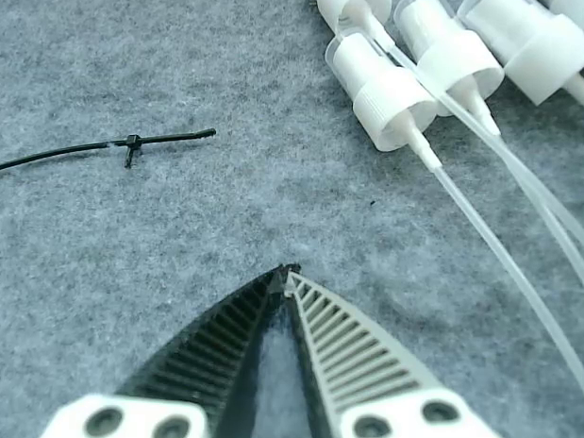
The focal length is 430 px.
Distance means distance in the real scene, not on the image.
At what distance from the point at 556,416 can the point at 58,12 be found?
10.19 inches

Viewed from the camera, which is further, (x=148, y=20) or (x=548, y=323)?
(x=148, y=20)

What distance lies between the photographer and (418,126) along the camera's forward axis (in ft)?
0.463

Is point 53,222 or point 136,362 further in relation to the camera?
point 53,222

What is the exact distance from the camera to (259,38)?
6.96 inches

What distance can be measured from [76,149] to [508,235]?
0.547 feet

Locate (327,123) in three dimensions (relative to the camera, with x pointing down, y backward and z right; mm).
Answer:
(-36, -159, 13)

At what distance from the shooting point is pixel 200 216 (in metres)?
0.159

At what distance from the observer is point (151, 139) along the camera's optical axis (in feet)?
0.557

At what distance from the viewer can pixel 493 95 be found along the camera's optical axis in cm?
14.9

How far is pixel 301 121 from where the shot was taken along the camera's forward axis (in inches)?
6.36

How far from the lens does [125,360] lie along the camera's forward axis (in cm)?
15.0

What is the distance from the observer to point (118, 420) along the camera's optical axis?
74 mm

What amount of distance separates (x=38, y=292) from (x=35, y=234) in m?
0.024

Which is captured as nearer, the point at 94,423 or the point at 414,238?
the point at 94,423

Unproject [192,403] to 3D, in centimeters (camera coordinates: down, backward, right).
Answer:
(3.6, -8.3, -1.9)
